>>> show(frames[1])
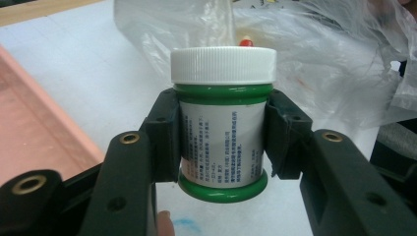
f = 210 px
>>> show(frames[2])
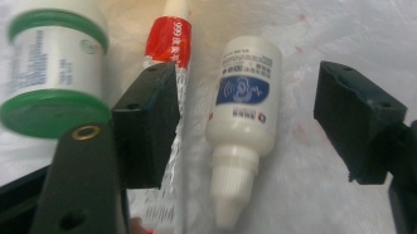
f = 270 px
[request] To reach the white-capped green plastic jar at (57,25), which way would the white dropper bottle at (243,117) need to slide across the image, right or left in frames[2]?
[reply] Left.
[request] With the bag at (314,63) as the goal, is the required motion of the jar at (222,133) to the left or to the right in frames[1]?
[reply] Right.
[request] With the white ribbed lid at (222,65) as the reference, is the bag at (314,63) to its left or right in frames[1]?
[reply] Right.
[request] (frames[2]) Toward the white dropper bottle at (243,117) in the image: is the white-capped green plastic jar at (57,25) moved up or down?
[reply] Down.
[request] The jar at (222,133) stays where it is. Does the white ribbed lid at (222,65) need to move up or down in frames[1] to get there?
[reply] Down.
